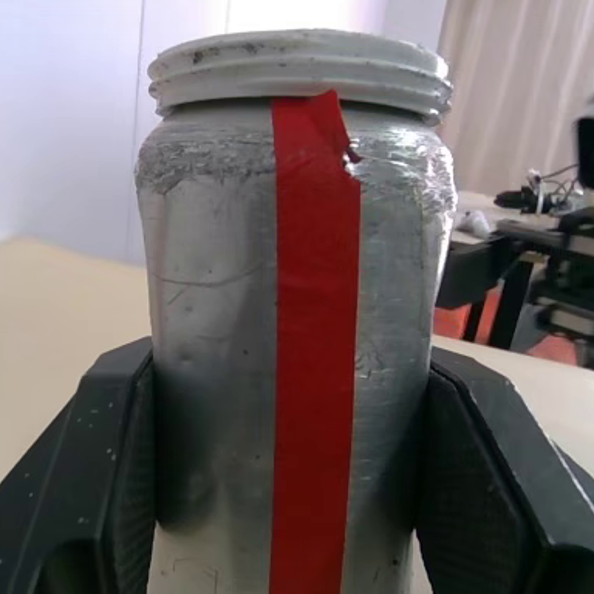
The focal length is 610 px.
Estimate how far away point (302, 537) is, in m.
0.08
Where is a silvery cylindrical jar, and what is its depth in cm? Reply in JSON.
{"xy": [208, 194], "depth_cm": 7.2}
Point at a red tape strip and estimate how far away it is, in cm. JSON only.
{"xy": [317, 191], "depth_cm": 6.9}
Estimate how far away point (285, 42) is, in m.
0.07
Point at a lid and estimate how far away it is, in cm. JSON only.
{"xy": [372, 70], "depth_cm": 7.1}
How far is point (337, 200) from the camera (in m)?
0.07
